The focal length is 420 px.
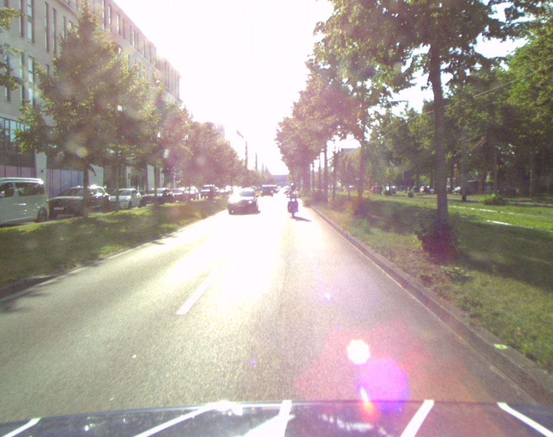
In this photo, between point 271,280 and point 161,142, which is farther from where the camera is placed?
point 161,142

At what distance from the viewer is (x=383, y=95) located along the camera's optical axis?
16597 mm

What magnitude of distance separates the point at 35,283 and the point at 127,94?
1186 cm

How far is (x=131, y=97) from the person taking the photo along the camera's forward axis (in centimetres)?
1789

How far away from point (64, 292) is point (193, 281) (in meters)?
2.15

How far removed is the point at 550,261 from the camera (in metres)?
8.41

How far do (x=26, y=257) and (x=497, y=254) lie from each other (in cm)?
1113

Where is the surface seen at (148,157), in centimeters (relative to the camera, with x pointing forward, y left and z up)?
(2729, 829, 401)

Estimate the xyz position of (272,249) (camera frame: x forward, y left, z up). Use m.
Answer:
(11.41, 0.10, -0.82)

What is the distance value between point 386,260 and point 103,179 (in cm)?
4784

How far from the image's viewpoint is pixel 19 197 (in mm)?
16480

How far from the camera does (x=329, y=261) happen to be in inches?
377

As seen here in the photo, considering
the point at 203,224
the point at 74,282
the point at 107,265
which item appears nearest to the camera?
the point at 74,282

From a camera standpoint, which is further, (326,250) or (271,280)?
(326,250)

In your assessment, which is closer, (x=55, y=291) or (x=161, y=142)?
(x=55, y=291)

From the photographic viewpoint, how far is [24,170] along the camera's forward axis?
116 feet

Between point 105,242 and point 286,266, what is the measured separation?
23.0 feet

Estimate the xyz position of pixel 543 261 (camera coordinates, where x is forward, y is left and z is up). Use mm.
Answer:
(8426, -5410, -850)

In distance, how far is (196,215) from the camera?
2375 cm

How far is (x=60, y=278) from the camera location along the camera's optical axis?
27.6 ft

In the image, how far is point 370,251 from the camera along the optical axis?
9.41 metres

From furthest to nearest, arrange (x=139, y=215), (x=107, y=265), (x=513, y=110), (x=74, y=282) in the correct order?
1. (x=513, y=110)
2. (x=139, y=215)
3. (x=107, y=265)
4. (x=74, y=282)

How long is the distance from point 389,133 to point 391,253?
40.2 meters
